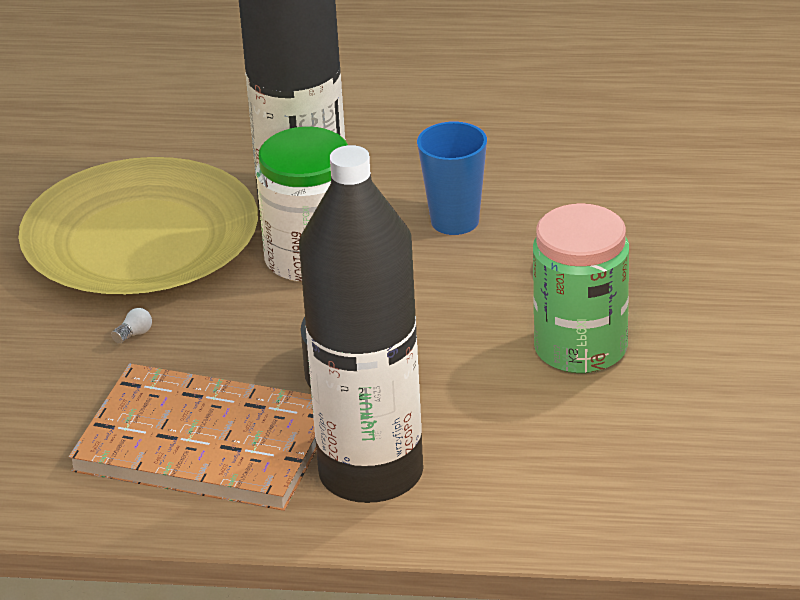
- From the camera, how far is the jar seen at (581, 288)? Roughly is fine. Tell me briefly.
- Somewhere near 7 ft.
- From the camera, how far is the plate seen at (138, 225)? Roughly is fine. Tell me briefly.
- Somewhere near 8 ft.
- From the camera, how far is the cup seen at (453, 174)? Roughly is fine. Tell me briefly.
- Somewhere near 7 ft.
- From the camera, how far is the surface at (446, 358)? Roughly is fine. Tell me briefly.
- Somewhere near 7 ft.
